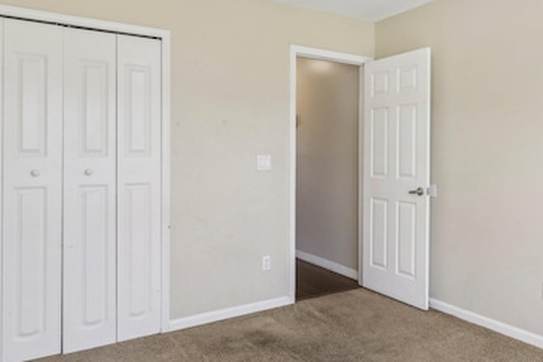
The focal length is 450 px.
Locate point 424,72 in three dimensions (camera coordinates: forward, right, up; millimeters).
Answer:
(3331, 1185, 837)

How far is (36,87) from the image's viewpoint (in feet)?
9.30

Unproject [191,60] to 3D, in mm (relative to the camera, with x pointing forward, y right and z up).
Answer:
(3280, -561, 868)

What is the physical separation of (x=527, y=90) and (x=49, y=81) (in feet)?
9.85

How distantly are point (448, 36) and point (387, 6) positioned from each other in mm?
601

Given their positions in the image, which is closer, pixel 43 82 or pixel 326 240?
pixel 43 82

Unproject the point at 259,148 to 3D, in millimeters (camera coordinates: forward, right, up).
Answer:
(3599, -80, 264)

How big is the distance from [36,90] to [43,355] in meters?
1.59

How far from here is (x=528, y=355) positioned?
2.68 meters

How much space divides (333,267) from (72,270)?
2.58 m

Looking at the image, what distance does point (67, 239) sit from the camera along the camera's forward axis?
2.98 metres

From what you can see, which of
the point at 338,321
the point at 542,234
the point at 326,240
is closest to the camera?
the point at 542,234

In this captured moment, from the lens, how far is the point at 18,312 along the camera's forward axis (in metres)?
2.88

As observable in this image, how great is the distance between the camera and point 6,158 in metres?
2.79

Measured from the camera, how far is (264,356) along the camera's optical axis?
9.35ft

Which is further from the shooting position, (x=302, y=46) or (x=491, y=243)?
(x=302, y=46)

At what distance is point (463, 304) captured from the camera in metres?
3.28

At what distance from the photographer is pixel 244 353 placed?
9.52 feet

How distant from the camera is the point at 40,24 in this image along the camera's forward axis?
284 centimetres

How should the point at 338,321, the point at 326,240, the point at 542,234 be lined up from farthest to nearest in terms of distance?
the point at 326,240
the point at 338,321
the point at 542,234

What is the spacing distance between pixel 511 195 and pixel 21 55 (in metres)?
3.18

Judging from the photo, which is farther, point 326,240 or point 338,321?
point 326,240

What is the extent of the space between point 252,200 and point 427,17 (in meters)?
2.04
